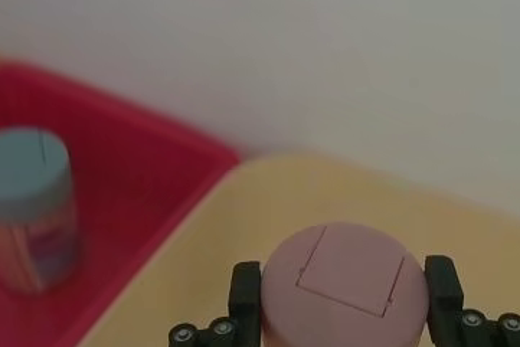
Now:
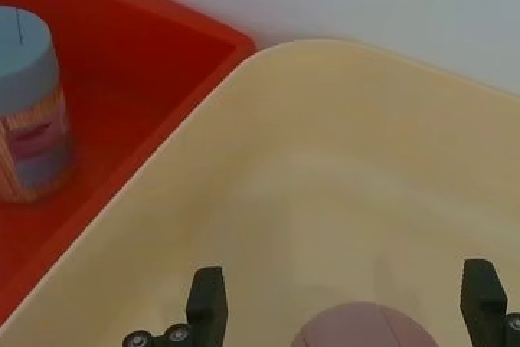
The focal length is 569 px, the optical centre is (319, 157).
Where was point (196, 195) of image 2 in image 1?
[187, 289]
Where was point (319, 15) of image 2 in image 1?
[293, 131]
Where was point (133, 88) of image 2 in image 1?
[134, 190]
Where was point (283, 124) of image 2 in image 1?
[263, 223]
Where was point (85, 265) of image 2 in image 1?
out of view
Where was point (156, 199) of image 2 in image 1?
[153, 296]
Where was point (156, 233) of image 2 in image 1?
[152, 324]
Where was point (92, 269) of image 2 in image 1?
out of view
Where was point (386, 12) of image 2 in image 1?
[349, 131]
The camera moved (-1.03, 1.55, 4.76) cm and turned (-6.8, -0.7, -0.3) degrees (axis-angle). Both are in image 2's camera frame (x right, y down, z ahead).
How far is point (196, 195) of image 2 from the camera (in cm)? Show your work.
Same point in image 1: (187, 289)
Lens distortion: small
Corrected for the turn = (187, 289) rotated by (6.8, 0.7, 0.3) degrees = (196, 219)
Shift in y = 219 - 195 = 24 px
Pixels from centre = 219 - 157 = 62 px
Depth = (focal length * move down - pixels from centre * move ahead) / shift = (569 * 1.55 - 62 * 4.76) / 24 = (881.95 - 295.12) / 24 = 586.83 / 24 = 24.5 cm
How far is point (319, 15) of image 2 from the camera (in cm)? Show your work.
Same point in image 1: (293, 131)
Lens distortion: small
Corrected for the turn = (293, 131) rotated by (6.8, 0.7, 0.3) degrees = (300, 63)
Shift in y = 63 - 15 = 48 px
Pixels from centre = 63 - 157 = -94 px
Depth = (focal length * move down - pixels from centre * move ahead) / shift = (569 * 1.55 - (-94) * 4.76) / 48 = (881.95 - (-447.44)) / 48 = 1329.39 / 48 = 27.7 cm
